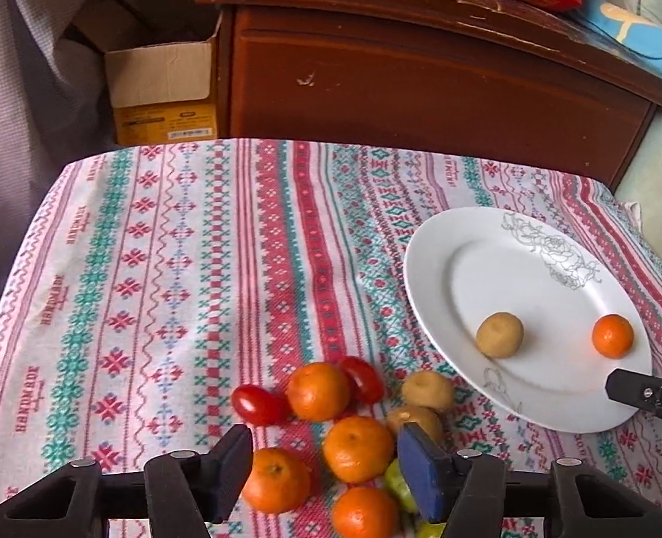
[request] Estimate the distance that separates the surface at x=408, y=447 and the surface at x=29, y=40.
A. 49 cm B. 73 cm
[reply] A.
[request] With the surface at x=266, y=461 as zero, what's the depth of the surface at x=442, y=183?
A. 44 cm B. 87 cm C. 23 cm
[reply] C.
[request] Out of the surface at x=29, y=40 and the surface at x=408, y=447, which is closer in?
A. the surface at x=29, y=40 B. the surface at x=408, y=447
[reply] B.
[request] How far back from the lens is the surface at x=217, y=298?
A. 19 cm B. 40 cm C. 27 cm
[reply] C.
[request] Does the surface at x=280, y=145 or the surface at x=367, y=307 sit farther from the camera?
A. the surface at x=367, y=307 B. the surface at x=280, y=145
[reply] B.
